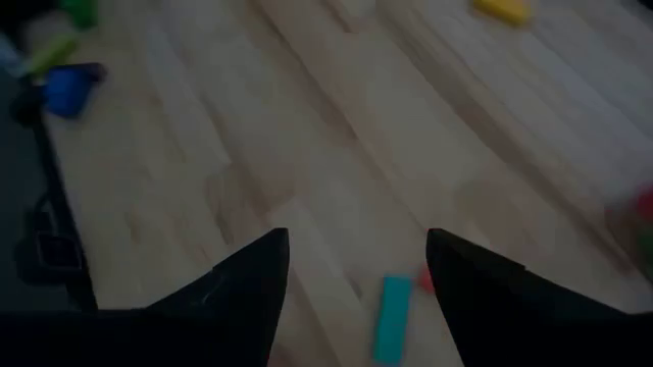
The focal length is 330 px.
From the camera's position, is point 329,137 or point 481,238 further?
point 329,137

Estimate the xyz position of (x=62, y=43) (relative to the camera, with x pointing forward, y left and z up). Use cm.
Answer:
(48.3, 39.0, 20.8)

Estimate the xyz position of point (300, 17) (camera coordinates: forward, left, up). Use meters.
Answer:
(0.460, 0.040, 0.232)

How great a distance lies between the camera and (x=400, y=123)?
384 mm

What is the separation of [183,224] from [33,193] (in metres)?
0.204

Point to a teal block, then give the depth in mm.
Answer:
[390,318], 301 mm

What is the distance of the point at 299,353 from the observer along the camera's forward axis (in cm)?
31.2

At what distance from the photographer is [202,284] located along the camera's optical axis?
6.8 centimetres

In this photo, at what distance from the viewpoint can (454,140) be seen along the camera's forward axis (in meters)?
0.370

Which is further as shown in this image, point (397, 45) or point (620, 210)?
point (397, 45)

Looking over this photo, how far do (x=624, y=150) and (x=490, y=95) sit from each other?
145 mm

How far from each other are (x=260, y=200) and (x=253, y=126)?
0.314 ft

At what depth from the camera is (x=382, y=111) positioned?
39.3cm

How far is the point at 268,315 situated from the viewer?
3.30 inches

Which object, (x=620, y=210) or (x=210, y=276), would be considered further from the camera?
(x=620, y=210)

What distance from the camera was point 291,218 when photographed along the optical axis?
0.359 metres

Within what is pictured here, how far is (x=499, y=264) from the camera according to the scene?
79 mm

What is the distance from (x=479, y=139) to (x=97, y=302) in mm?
448
